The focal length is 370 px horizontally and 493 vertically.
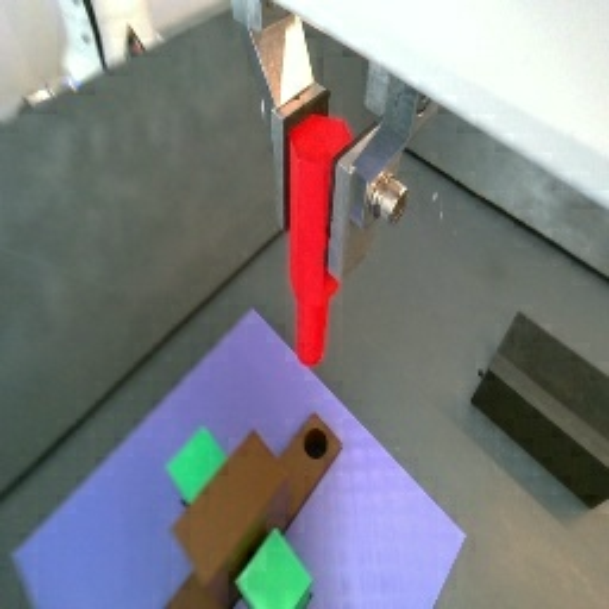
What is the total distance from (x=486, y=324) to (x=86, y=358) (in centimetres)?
43.2

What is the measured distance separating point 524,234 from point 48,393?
0.579 m

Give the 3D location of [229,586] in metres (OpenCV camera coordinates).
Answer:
(-0.040, 0.124, 0.218)

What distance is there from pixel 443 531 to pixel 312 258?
0.211m

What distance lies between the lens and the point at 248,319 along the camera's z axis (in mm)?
360

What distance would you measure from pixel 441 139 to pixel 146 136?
1.351 feet

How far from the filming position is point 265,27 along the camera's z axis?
118mm

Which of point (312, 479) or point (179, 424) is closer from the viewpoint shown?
point (312, 479)

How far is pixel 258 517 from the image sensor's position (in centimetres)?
20.2

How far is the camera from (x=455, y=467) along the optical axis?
0.347 metres

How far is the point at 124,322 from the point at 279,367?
17.4 centimetres

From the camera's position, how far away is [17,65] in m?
0.712

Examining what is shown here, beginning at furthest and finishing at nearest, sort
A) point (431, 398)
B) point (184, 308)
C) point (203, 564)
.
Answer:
point (184, 308) → point (431, 398) → point (203, 564)

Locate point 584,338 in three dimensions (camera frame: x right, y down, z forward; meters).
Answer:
(0.325, 0.027, 0.418)

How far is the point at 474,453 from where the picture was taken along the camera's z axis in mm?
354

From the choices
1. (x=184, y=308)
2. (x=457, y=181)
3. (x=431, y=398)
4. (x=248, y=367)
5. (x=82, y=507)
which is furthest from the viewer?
(x=457, y=181)

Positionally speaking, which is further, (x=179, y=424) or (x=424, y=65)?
(x=179, y=424)

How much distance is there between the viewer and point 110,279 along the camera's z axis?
1.241ft

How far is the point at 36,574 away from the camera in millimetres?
254

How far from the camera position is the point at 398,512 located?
27.6 cm

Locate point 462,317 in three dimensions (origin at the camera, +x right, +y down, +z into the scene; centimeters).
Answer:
(19.2, 0.9, 43.1)

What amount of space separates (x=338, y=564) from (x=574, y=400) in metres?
0.277

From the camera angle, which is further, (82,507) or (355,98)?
(355,98)
